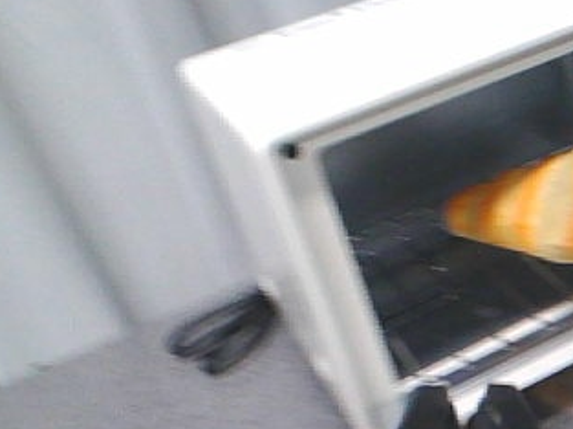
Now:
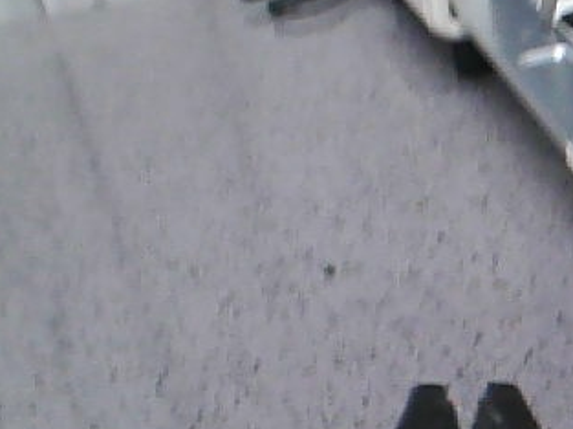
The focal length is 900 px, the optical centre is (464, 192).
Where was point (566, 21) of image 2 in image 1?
hidden
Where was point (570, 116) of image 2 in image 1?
out of view
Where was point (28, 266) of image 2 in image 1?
out of view
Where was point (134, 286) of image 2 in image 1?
out of view
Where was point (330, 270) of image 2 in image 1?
out of view
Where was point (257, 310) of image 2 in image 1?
out of view
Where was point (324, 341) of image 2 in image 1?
out of view
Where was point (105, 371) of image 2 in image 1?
out of view
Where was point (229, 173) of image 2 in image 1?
out of view
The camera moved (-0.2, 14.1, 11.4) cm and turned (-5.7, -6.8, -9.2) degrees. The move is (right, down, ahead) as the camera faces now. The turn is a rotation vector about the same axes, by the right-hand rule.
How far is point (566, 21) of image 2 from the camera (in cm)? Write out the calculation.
Match in image 1: hidden, so can't triangulate
Depth ≈ 35.3 cm
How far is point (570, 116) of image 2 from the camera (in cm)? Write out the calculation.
Match in image 1: out of view, so can't triangulate
Depth ≈ 26.6 cm
